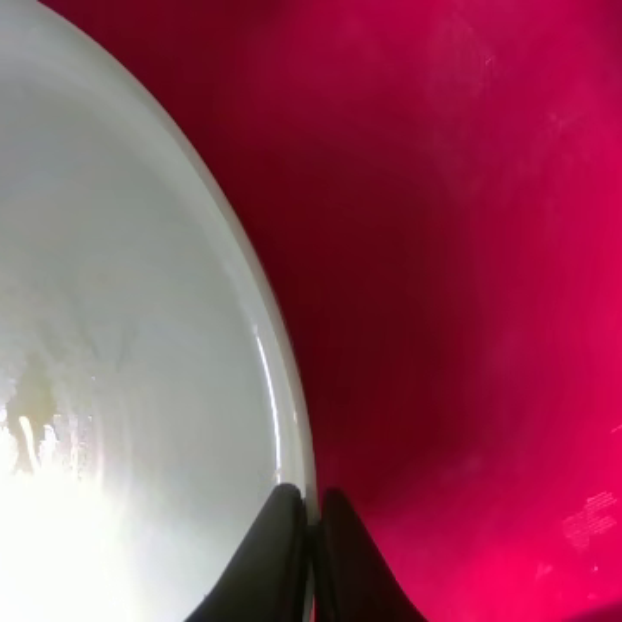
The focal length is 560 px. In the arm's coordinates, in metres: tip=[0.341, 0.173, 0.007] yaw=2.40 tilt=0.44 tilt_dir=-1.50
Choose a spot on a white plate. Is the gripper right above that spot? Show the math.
White plate: at (33, 431)
Spot straight below the gripper: (333, 477)
Gap right in the image ≈ -0.073 m
Gap up in the image ≈ 0.001 m
Image right, in the arm's axes = (cos(yaw), sin(yaw)) = (cos(2.40), sin(2.40)) = (-0.737, 0.675)
Image up, in the arm's axes = (-sin(yaw), cos(yaw)) = (-0.675, -0.737)
Move = gap right × image right + gap up × image up = -0.073 × (-0.737, 0.675) + 0.001 × (-0.675, -0.737) = (0.053, -0.050) m
Goal = tip + move = (0.341, 0.173) + (0.053, -0.050) = (0.394, 0.123) m
Length of the move = √(0.053² + (-0.050)²) = 0.073 m
Lined up (within 0.02 m)? 0.073 ≥ 0.02, so no
